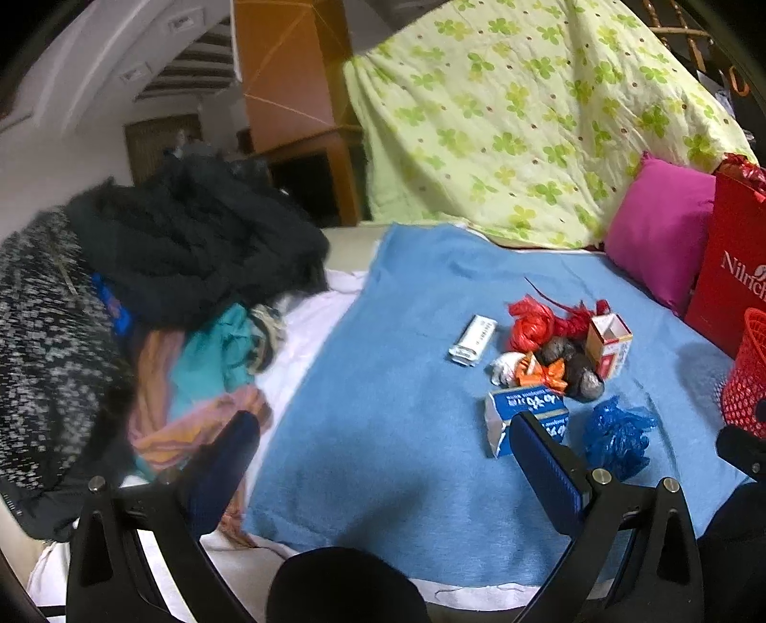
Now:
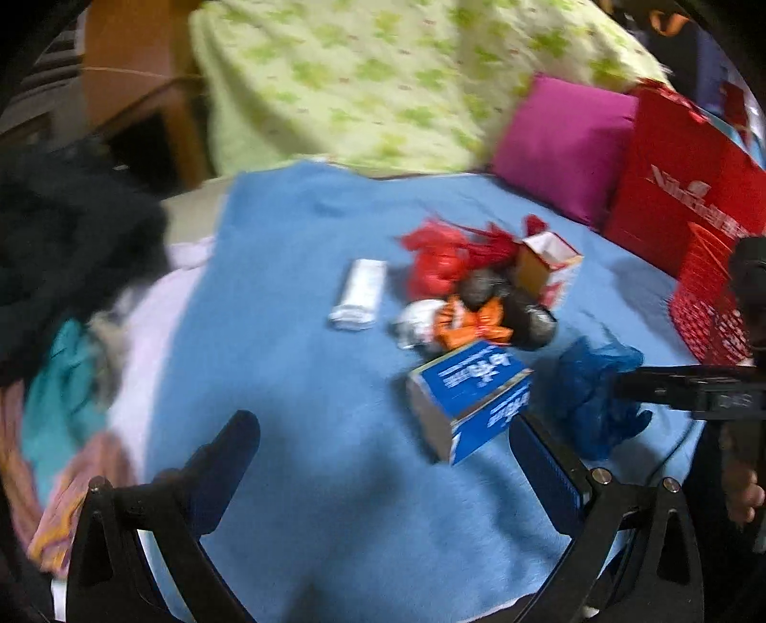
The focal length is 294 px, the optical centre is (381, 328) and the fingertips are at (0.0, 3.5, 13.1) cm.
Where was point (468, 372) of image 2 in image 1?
[525, 401]
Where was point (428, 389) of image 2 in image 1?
[497, 403]
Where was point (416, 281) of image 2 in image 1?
[513, 338]
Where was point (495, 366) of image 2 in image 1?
[544, 402]
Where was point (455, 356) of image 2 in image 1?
[520, 390]
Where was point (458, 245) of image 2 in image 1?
[546, 317]
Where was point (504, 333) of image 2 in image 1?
[561, 384]
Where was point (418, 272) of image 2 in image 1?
[515, 332]
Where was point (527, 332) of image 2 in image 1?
[578, 386]
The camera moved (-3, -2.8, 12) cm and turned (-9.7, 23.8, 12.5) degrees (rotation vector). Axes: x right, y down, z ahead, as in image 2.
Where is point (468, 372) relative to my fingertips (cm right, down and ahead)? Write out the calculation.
In image 1: (525, 401)
Lens distortion: too large to triangulate
Estimated depth ≈ 20.3 cm
Right of the camera ≈ 6.3 cm
Down from the camera ≈ 3.2 cm
Offset = (right, down, depth) − fingertips = (6.3, 3.2, 20.3) − (0.0, 3.5, 13.1) = (6.3, -0.3, 7.2) cm
Between the fingers? no
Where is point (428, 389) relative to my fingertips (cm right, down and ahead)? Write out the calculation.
In image 1: (497, 403)
Lens distortion: too large to triangulate
Estimated depth ≈ 19.5 cm
Right of the camera ≈ 3.2 cm
Down from the camera ≈ 4.2 cm
Offset = (right, down, depth) − fingertips = (3.2, 4.2, 19.5) − (0.0, 3.5, 13.1) = (3.2, 0.7, 6.4) cm
Between the fingers? no
